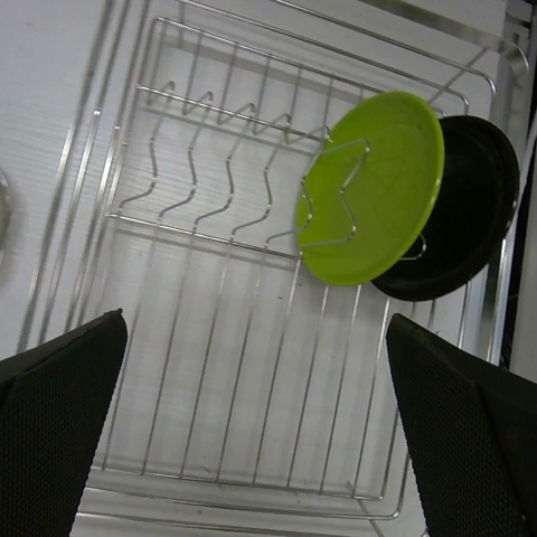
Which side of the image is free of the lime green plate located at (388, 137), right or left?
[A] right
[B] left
B
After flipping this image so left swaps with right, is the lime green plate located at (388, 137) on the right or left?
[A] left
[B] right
A
